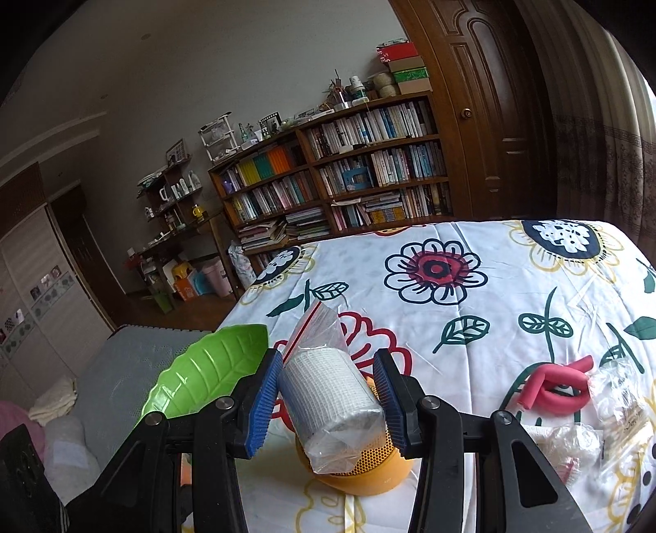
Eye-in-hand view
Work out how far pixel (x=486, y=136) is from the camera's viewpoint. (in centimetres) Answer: 113.0 cm.
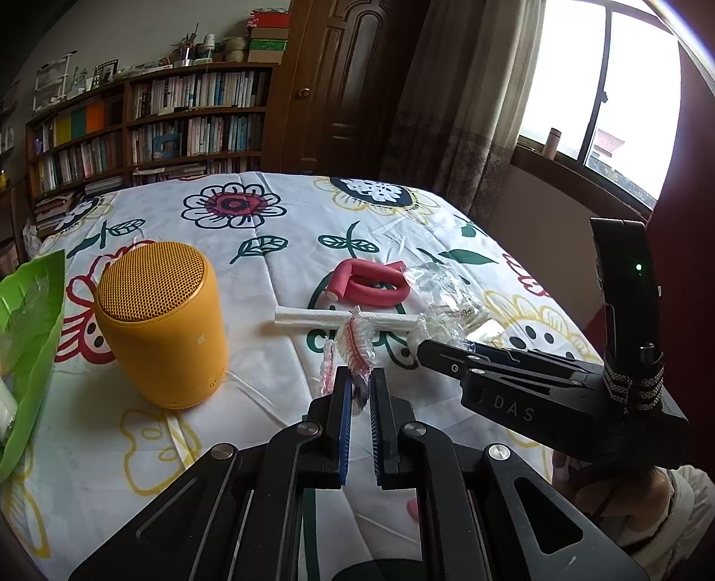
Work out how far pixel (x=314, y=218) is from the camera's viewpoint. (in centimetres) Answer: 34.3 cm.
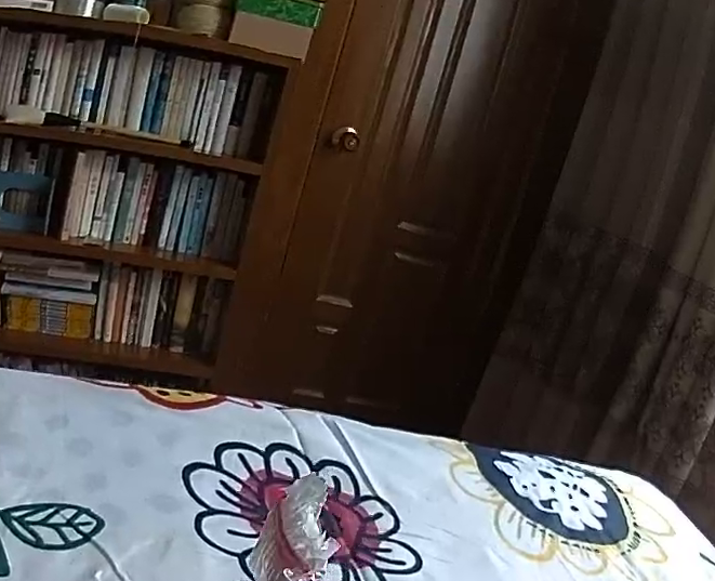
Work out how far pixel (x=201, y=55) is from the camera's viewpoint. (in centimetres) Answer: 142.7 cm.
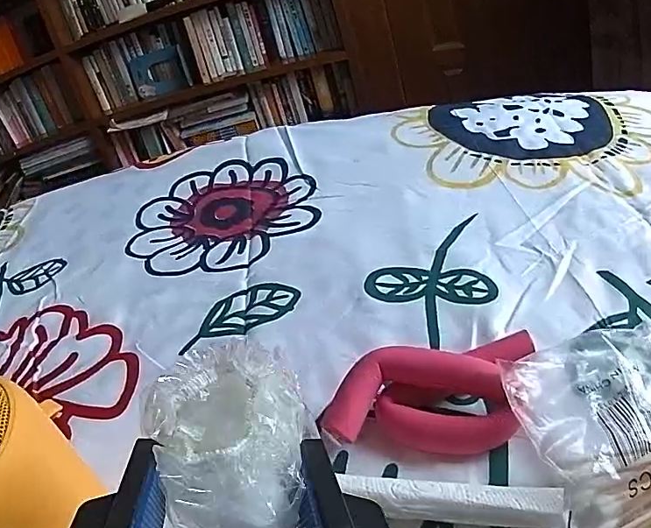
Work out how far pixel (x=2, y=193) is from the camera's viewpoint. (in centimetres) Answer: 159.8 cm.
